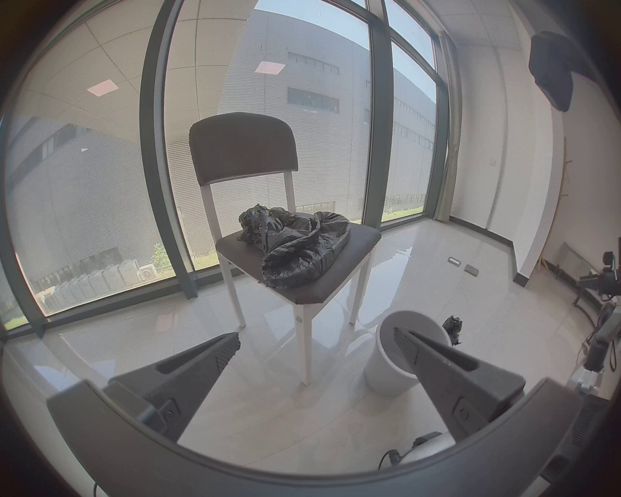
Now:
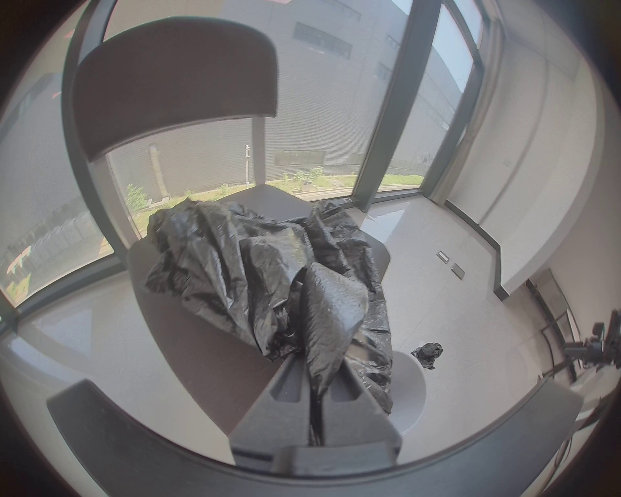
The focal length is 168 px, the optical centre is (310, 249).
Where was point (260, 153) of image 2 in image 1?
[291, 195]
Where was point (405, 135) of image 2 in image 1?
[394, 169]
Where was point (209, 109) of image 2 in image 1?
[264, 168]
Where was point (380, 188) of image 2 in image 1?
[385, 218]
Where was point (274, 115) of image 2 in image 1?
[296, 169]
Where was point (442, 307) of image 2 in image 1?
[461, 300]
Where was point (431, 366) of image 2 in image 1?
[456, 341]
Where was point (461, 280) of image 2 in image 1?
[476, 276]
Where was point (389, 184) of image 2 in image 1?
[395, 216]
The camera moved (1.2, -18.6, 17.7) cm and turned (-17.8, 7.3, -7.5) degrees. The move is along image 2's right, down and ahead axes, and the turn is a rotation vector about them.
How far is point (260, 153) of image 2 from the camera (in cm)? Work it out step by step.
Same point in image 1: (291, 195)
Lens distortion: too large to triangulate
Depth ~ 39.5 cm
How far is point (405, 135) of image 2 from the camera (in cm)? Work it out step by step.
Same point in image 1: (394, 169)
Lens distortion: too large to triangulate
Depth ~ 114.1 cm
